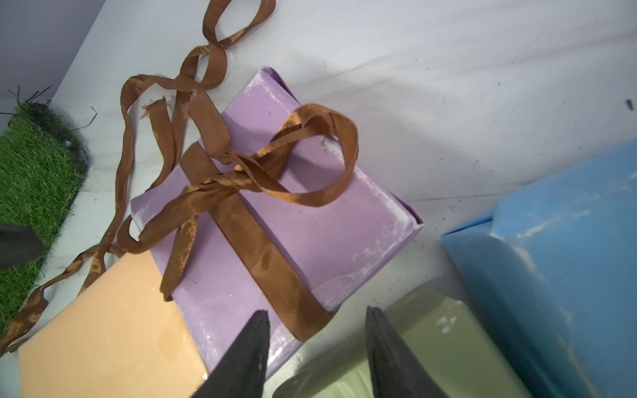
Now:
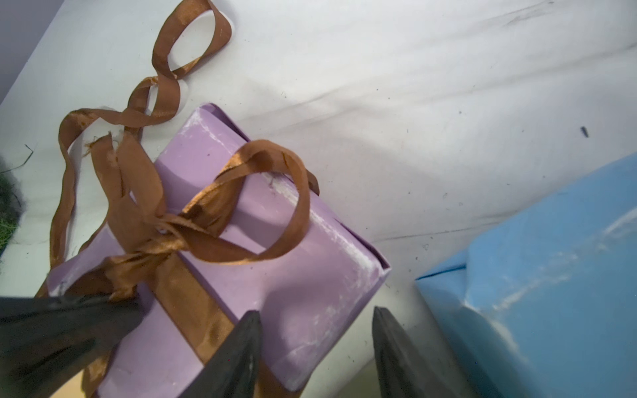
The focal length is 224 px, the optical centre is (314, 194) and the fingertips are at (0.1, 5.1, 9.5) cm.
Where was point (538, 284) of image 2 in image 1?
[561, 218]
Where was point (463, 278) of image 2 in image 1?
[489, 224]
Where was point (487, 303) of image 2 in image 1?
[512, 233]
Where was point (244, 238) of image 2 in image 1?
[298, 186]
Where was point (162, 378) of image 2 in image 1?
[221, 289]
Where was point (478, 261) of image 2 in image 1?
[506, 208]
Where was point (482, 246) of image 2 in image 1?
[510, 200]
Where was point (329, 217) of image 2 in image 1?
[371, 176]
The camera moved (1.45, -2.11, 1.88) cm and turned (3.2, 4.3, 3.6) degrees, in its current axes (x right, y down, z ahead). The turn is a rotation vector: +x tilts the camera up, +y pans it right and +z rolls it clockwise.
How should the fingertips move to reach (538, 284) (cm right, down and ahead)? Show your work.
In image 1: (561, 218)
Lens distortion: small
Corrected for the turn = (561, 218) rotated by (-3.2, -4.3, -3.6) degrees = (529, 214)
Disparity in y = 214 - 284 = -70 px
Pixels from centre = 214 - 194 = 20 px
Depth = (focal length · move down - pixels from centre · move ahead) / disparity = (224 · (-2.11) - 20 · 1.88) / (-70) = (-472.64 - 37.6) / (-70) = -510.24 / (-70) = 7.3 cm
Right of the camera ≈ 7.4 cm
Down from the camera ≈ 2.8 cm
Offset = (right, down, depth) - fingertips = (7.4, 2.8, 7.3) - (0.1, 5.1, 9.5) = (7.3, -2.3, -2.2) cm
Would the fingertips close on that exact spot? no
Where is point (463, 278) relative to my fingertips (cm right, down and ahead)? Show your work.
In image 1: (489, 224)
Lens distortion: small
Corrected for the turn = (489, 224) rotated by (-3.2, -4.3, -3.6) degrees = (466, 225)
Disparity in y = 225 - 278 = -53 px
Pixels from centre = 225 - 194 = 31 px
Depth = (focal length · move down - pixels from centre · move ahead) / disparity = (224 · (-2.11) - 31 · 1.88) / (-53) = (-472.64 - 58.28) / (-53) = -530.92 / (-53) = 10.0 cm
Right of the camera ≈ 6.7 cm
Down from the camera ≈ 3.5 cm
Offset = (right, down, depth) - fingertips = (6.7, 3.5, 10.0) - (0.1, 5.1, 9.5) = (6.6, -1.6, 0.5) cm
Would the fingertips close on that exact spot? no
